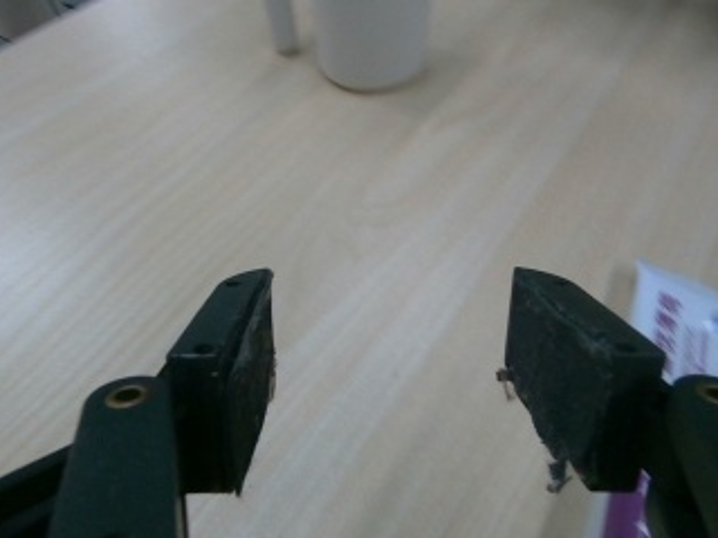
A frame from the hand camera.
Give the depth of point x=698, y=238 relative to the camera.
231 millimetres
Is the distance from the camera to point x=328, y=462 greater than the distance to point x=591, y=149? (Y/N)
N
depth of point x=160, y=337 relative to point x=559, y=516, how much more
48 millimetres
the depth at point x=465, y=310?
214 millimetres
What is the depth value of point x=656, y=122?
281 millimetres
